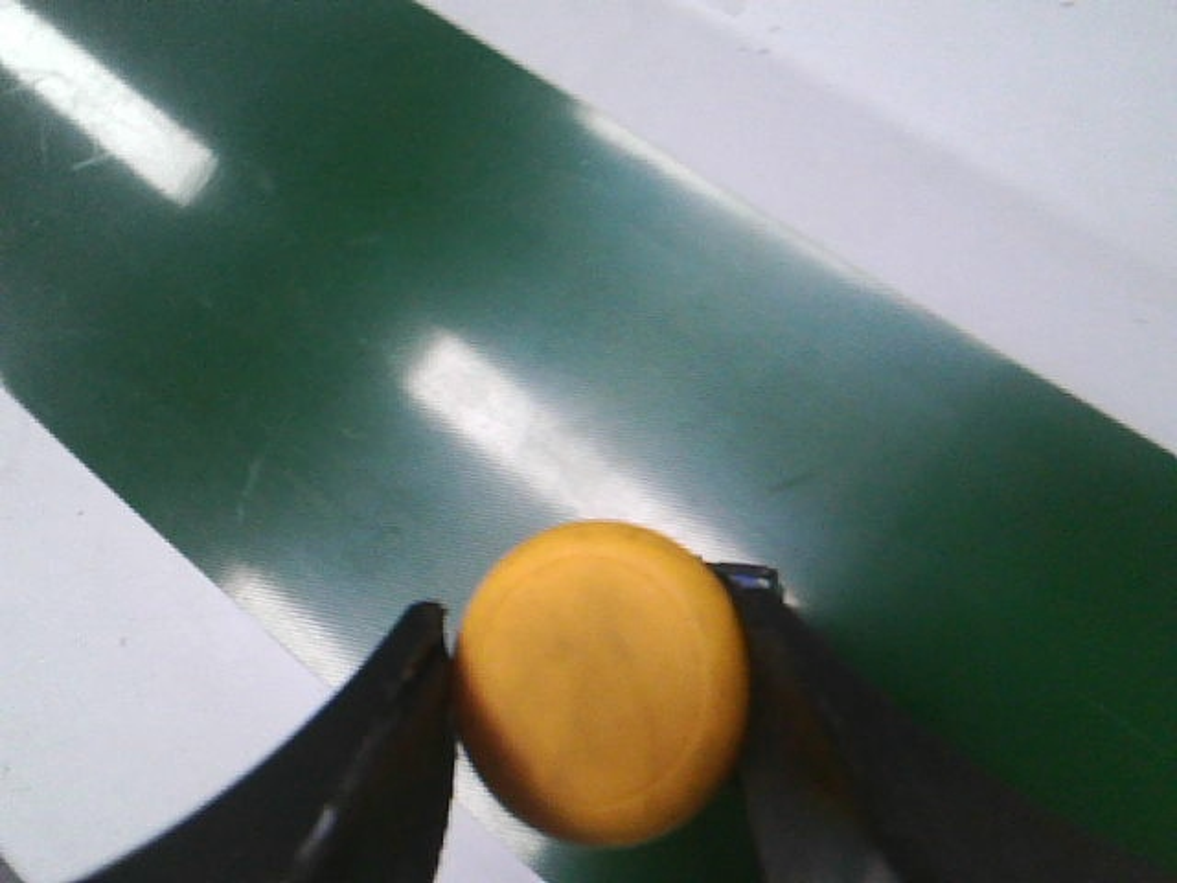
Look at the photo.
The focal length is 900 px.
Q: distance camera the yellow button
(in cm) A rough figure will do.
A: 10
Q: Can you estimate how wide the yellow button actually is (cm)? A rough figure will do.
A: 3
